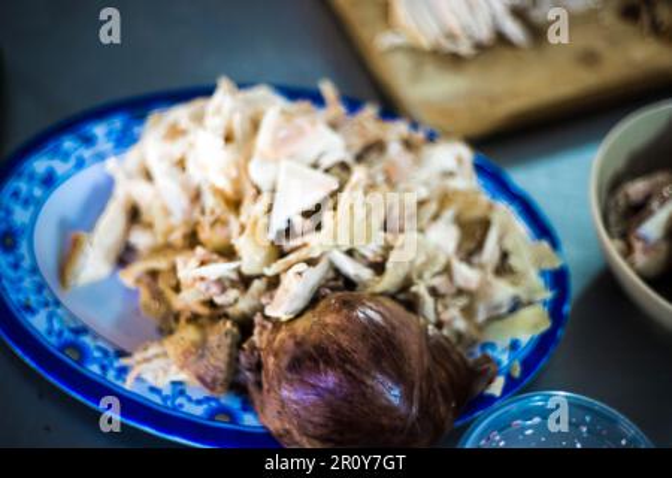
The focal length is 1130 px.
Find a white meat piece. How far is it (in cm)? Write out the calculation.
Pixel: (297, 289)
Edge pixels: (271, 315), (327, 259)
Span in pixels = sqrt((327 - 271)^2 + (315 - 259)^2) = 79 px
Physical span ≈ 3.7 cm
Distance = focal length * physical span / span in pixels = 1130 * 3.7 / 79 = 52.9 cm
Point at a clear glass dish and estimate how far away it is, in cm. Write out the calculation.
Pixel: (553, 424)
Edge pixels: (472, 424), (647, 438)
Span in pixels = sqrt((647 - 472)^2 + (438 - 424)^2) = 176 px
Physical span ≈ 8.3 cm
Distance = focal length * physical span / span in pixels = 1130 * 8.3 / 176 = 53.3 cm
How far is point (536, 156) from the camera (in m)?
0.73
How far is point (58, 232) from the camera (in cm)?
59.5
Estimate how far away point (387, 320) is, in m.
0.51
